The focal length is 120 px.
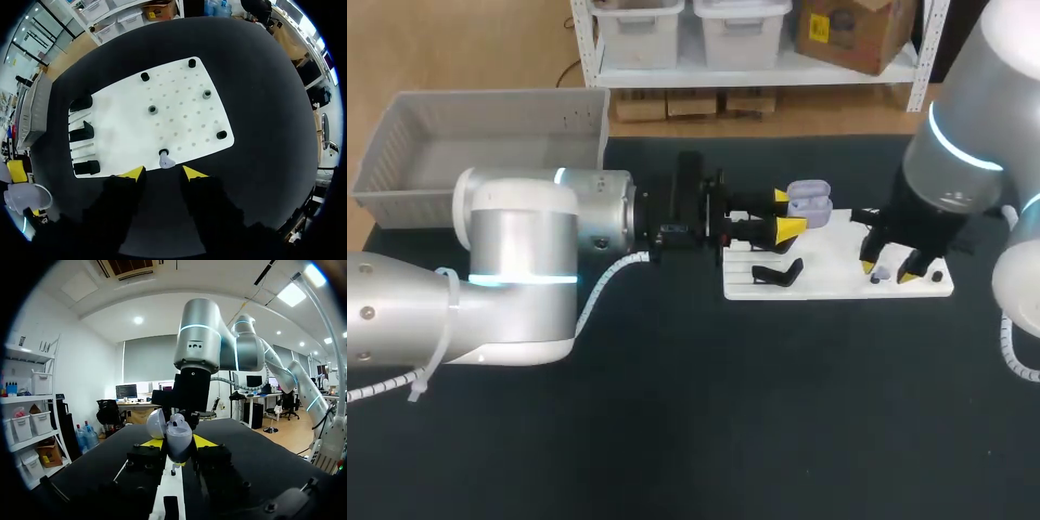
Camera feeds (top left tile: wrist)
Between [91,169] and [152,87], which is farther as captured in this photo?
[152,87]

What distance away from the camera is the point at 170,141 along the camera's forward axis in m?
0.154

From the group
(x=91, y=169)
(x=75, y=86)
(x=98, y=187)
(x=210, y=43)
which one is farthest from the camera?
(x=75, y=86)

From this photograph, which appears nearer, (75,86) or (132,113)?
(132,113)

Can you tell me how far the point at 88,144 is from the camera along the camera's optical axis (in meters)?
0.171

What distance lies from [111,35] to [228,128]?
166.3 cm

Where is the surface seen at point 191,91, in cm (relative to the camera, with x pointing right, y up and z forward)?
(3.7, 5.2, 16.3)

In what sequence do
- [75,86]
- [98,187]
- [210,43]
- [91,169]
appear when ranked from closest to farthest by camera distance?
[91,169], [98,187], [210,43], [75,86]

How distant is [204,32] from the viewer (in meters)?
0.190

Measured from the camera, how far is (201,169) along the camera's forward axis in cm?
14.6

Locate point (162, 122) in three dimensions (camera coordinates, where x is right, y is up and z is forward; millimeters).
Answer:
(-5, 4, 160)

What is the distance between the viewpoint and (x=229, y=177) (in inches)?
5.45

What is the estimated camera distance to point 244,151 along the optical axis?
0.141m

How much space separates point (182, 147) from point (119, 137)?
0.313ft

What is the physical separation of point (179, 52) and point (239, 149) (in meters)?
0.198

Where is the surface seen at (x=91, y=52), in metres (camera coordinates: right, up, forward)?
(-0.229, 0.222, 0.235)

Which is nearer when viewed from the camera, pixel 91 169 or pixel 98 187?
pixel 91 169

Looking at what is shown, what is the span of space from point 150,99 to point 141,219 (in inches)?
7.89

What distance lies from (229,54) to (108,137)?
0.891ft

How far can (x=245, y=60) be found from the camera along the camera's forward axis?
0.165m

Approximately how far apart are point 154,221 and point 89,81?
312 millimetres

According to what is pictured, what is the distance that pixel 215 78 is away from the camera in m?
0.166

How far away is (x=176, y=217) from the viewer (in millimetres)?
137
